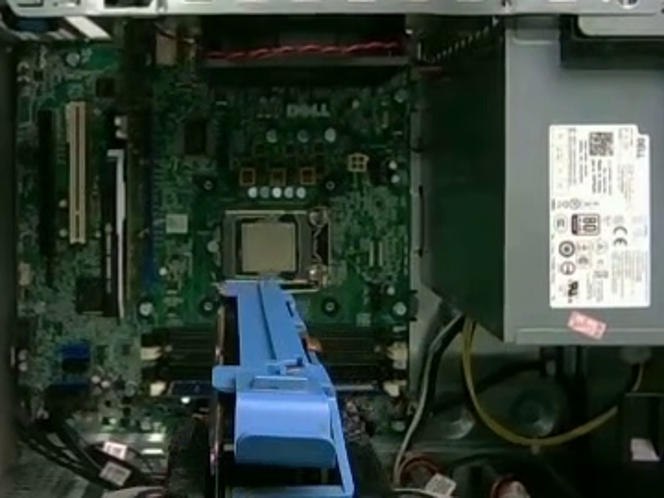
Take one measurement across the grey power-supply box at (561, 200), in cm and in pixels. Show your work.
True span ≈ 13.3 cm
Edges: (561, 28), (561, 343)
Span in the image = 343 - 28 = 315 px
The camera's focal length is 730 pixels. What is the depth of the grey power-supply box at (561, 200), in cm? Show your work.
Distance = focal length × true span / span in the image = 730 × 13.3 / 315 = 30.8 cm
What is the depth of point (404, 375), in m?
0.436
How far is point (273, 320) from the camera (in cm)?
21.1
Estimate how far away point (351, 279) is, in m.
0.450
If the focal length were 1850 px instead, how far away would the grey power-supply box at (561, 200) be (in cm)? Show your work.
Distance = focal length × true span / span in the image = 1850 × 13.3 / 315 = 78.1 cm
